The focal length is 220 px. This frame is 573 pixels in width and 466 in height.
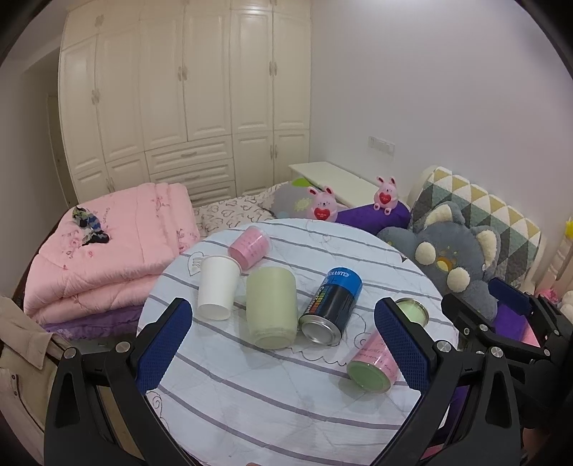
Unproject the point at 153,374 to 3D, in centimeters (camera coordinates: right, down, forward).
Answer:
(-5.0, 5.4, 6.3)

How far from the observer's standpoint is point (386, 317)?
0.094 meters

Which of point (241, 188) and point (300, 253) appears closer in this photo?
point (300, 253)

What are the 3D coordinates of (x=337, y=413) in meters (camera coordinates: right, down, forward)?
(0.067, 0.215, 0.196)

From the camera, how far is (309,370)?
0.252 metres

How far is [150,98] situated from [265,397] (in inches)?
78.11

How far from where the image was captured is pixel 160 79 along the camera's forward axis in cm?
123.5

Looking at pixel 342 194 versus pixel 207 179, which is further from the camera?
pixel 207 179

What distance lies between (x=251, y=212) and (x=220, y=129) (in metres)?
0.855

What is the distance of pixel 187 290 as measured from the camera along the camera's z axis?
1.204 ft

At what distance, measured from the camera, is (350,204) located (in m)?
1.208

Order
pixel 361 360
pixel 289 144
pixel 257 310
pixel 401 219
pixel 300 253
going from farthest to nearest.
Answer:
pixel 289 144 > pixel 401 219 > pixel 300 253 > pixel 257 310 > pixel 361 360

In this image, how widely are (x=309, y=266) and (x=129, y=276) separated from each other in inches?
26.06

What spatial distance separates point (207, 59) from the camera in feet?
4.271

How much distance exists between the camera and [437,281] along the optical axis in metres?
0.672

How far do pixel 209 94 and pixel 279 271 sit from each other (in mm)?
1803

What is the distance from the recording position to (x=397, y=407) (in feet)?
0.619

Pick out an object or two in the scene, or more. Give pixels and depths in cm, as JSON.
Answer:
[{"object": "pink cup", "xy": [250, 248], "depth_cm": 40.3}, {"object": "round striped table", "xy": [251, 402], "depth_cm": 21.3}, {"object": "pale green cup", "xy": [272, 307], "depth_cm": 27.9}, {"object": "folded pink quilt", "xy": [107, 247], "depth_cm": 69.6}, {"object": "white paper cup", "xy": [217, 290], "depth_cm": 30.7}]
